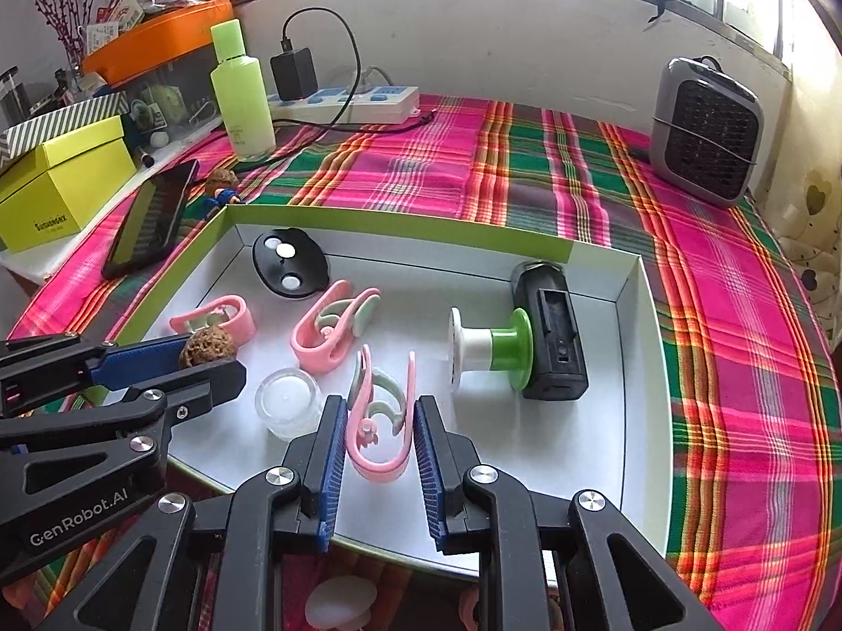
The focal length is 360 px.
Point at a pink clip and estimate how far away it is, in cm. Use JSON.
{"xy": [322, 338], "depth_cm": 16.2}
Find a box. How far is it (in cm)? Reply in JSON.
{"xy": [92, 156], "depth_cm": 31.9}
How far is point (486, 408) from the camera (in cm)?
14.2
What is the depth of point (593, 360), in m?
0.147
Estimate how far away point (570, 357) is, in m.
0.129
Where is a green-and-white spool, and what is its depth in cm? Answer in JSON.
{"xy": [506, 348], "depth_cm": 13.1}
